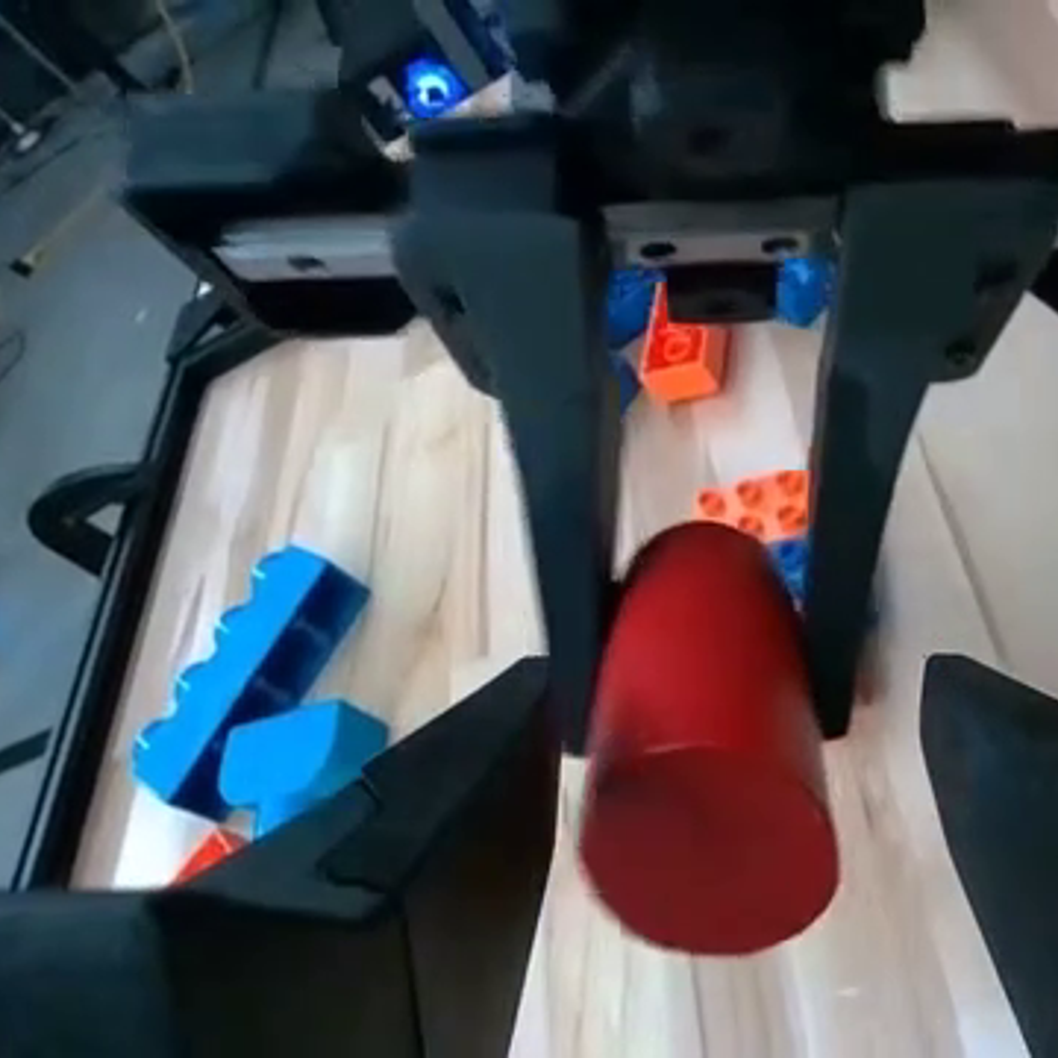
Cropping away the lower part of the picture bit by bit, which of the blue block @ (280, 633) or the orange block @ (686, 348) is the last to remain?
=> the orange block
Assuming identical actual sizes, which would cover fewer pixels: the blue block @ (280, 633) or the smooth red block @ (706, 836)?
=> the blue block
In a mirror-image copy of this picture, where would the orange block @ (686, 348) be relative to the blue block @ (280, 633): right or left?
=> left
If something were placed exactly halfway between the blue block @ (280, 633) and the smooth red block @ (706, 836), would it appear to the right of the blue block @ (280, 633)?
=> yes
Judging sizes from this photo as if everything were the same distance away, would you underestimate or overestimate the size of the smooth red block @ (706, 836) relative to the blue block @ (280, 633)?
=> overestimate
